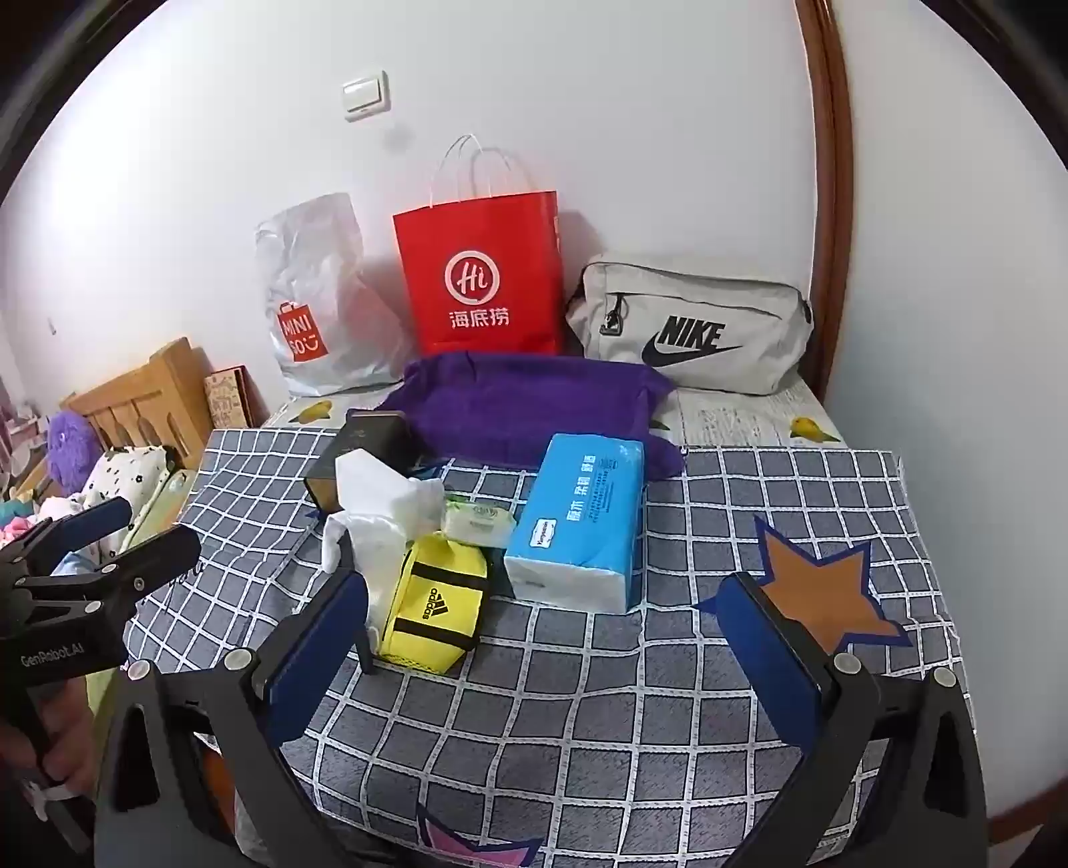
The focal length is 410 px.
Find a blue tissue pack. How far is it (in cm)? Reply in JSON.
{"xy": [569, 555], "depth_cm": 27.7}
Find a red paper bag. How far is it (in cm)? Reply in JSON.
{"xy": [484, 272], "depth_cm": 54.8}
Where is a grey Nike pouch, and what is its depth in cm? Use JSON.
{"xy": [735, 332], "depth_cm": 50.8}
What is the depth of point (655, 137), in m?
0.499
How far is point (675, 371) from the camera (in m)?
0.544
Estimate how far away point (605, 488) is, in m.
0.324
